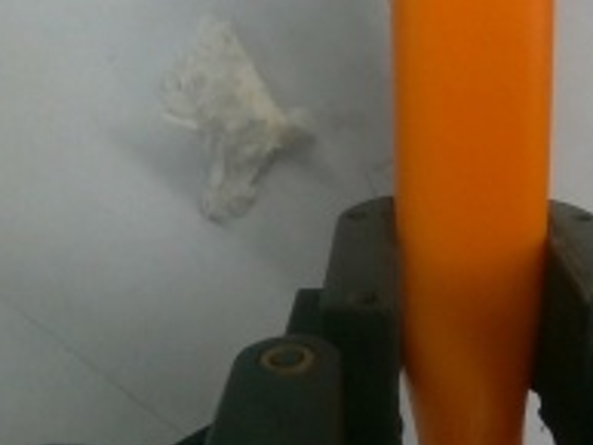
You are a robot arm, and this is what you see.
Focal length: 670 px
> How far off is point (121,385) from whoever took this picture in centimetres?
16.5 centimetres
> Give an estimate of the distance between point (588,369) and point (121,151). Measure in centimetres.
12.8 centimetres
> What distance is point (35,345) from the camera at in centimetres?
16.5 centimetres
